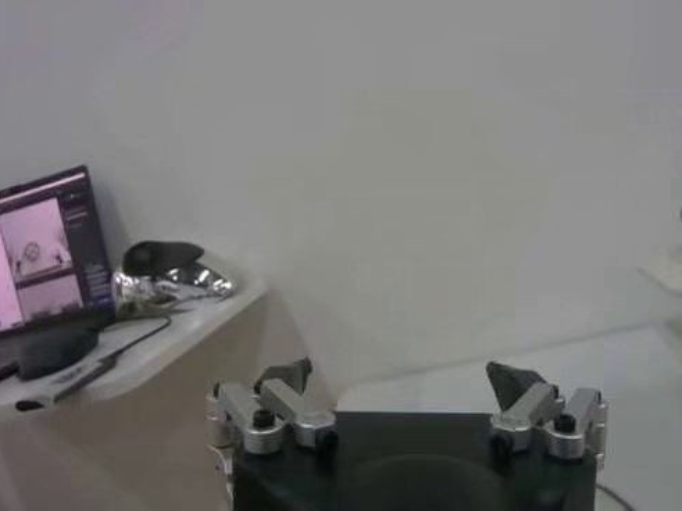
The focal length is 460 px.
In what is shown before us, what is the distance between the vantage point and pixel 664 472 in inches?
14.54

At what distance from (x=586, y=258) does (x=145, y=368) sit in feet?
1.866

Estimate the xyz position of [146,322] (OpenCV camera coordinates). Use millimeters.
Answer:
(-269, 94, 662)

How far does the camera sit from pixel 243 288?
73.5 centimetres

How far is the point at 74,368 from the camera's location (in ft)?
1.683

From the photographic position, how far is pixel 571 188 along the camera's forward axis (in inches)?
23.92

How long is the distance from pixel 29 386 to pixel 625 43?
0.802 meters

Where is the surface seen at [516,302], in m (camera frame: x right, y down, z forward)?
(0.258, 0.068, 0.652)

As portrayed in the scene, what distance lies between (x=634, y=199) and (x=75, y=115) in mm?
873

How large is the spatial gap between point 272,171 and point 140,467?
61.7 cm

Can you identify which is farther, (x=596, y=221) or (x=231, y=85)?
(x=231, y=85)

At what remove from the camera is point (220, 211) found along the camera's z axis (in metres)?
0.754

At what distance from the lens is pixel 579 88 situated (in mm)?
585

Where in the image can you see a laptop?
[21, 257]

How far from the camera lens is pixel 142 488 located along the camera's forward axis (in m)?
0.894

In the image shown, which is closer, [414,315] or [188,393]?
[414,315]

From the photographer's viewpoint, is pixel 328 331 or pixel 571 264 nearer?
pixel 571 264

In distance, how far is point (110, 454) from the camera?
2.948 feet
